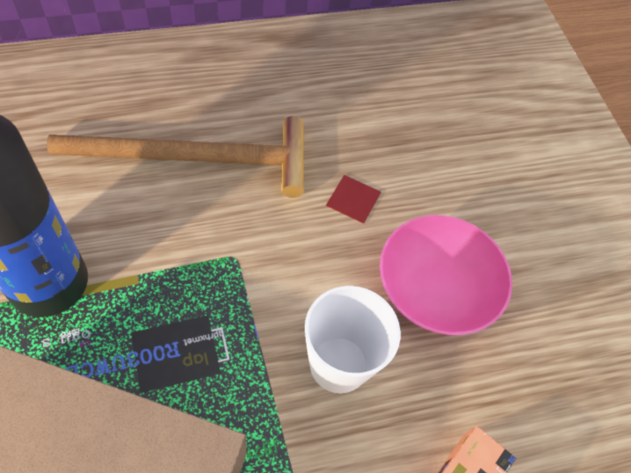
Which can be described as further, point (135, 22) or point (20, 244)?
point (135, 22)

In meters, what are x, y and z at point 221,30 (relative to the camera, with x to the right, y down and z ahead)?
(-0.138, -0.303, 0.907)

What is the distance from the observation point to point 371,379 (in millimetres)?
662

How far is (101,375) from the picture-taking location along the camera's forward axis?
0.64 meters

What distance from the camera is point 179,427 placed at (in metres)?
0.53

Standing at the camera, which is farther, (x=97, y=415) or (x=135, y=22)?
(x=135, y=22)

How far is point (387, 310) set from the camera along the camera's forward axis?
597mm

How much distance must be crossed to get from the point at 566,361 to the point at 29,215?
576 millimetres

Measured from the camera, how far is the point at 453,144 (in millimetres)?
838

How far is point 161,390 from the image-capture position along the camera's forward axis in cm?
63.4

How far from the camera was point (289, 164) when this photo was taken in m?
0.76

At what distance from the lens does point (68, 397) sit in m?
0.53

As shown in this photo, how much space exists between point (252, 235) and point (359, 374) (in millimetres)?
249

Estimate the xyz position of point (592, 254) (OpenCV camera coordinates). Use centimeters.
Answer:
(34.3, 2.2, 77.0)

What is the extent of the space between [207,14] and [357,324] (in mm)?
523

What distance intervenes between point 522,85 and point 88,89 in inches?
24.13
